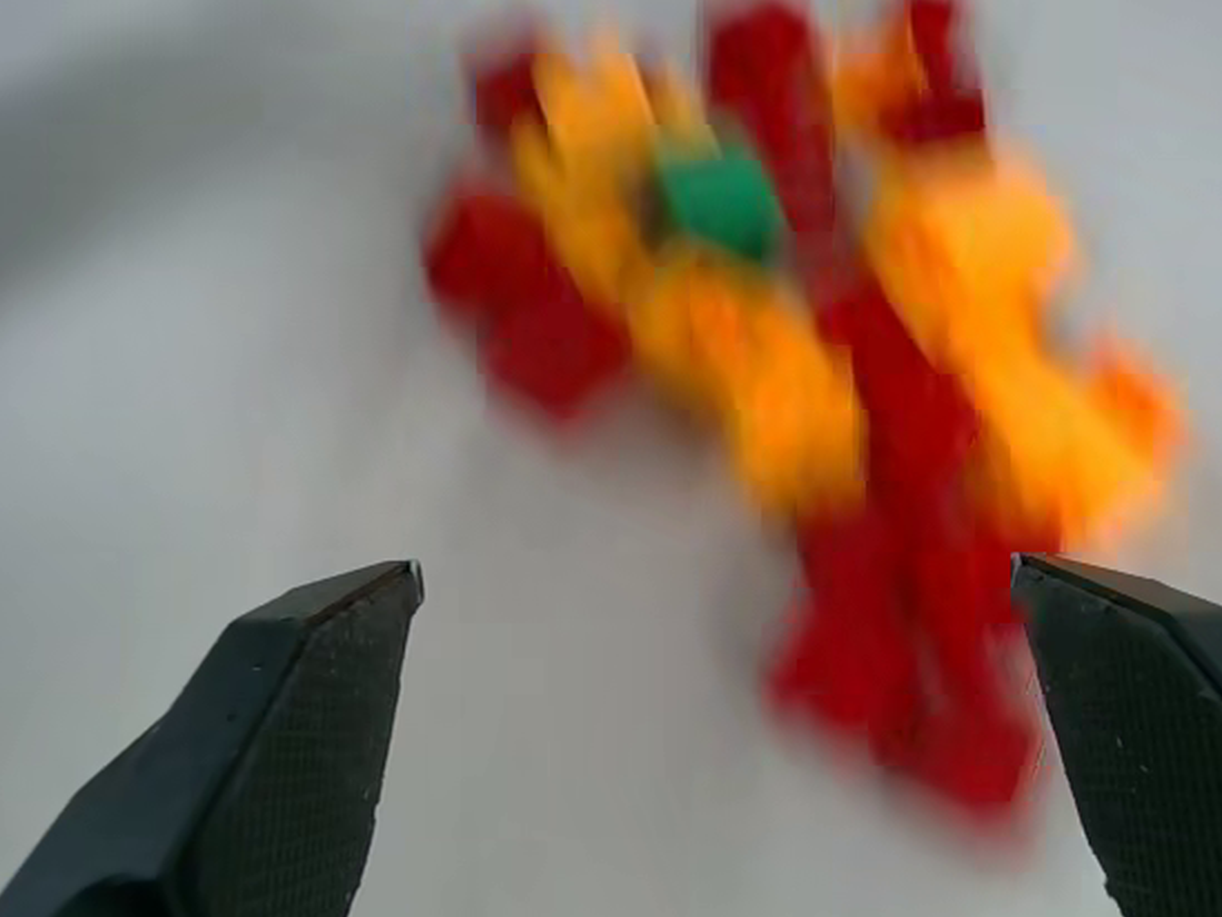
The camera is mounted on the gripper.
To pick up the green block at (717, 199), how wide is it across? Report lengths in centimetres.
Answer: Around 3.1 cm.
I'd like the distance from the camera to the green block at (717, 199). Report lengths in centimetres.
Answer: Around 22.4 cm.
